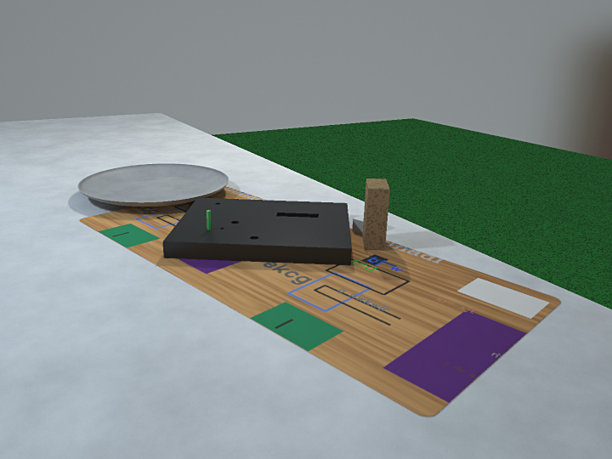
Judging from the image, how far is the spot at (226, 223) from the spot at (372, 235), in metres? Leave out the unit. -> 0.169
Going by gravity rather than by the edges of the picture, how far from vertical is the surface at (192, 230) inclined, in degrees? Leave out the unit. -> 90
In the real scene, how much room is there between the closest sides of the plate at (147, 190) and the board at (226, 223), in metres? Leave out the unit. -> 0.004
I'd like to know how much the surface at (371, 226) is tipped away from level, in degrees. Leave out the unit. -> 90
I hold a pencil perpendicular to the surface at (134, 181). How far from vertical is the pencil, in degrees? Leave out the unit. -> 2
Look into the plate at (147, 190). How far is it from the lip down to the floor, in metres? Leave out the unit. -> 0.015
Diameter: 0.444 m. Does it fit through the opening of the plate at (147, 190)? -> no
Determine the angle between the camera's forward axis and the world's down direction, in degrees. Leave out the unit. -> 69
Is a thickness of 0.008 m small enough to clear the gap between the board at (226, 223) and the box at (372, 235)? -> yes
